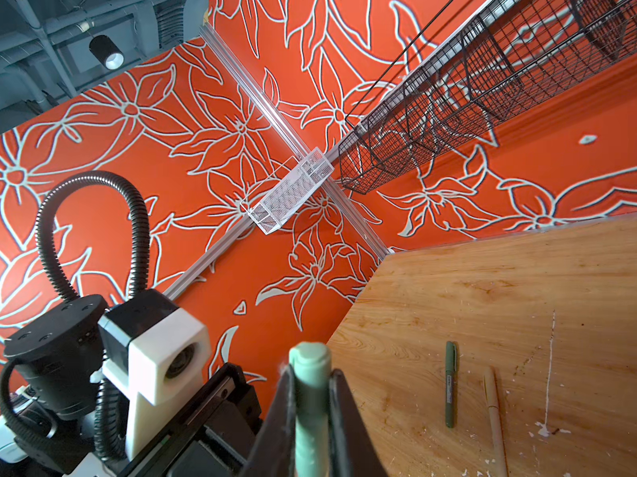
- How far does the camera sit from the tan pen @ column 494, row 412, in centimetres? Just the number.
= 37.3
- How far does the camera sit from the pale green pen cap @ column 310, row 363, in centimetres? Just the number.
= 9.0
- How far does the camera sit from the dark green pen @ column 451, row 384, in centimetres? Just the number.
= 44.6
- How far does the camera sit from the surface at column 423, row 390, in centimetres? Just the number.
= 48.2
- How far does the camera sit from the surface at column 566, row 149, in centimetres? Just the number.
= 47.2
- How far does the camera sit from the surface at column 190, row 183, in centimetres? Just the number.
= 77.0
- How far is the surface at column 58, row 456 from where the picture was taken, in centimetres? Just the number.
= 20.7
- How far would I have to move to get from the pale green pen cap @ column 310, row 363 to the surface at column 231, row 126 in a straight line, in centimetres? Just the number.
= 89.7
